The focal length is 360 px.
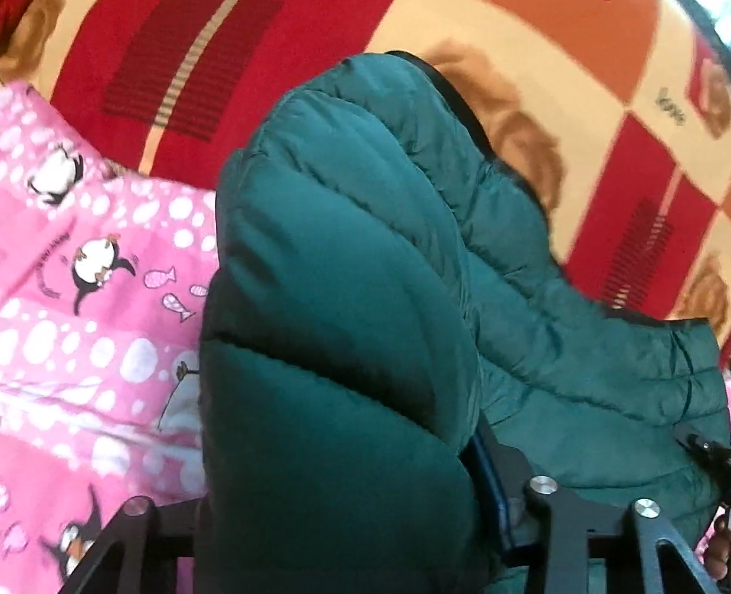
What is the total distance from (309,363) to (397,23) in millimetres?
298

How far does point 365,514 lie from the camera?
59 millimetres

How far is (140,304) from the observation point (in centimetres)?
17.0

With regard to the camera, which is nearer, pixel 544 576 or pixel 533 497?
pixel 544 576

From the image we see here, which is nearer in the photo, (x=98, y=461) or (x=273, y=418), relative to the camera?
(x=273, y=418)

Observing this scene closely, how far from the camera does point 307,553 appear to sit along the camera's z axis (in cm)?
5.3

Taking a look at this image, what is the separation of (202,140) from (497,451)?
283 millimetres

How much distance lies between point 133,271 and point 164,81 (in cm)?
16.9

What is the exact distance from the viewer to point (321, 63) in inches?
9.71

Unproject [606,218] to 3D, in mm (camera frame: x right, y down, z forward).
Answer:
(259, -92, 327)

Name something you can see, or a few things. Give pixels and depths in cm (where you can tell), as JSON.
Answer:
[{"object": "dark green quilted puffer jacket", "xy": [336, 369], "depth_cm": 7.2}, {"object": "pink penguin-print quilt", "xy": [41, 322]}]

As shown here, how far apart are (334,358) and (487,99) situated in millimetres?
291

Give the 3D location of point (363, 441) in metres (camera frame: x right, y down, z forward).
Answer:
(-0.001, 0.027, 0.065)

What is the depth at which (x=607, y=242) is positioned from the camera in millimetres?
338

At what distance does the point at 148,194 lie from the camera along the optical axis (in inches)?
8.56

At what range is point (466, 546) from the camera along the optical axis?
0.068 metres

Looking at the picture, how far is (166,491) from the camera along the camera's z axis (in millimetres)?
122

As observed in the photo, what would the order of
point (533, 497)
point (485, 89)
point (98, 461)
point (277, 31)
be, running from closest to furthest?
point (533, 497), point (98, 461), point (277, 31), point (485, 89)
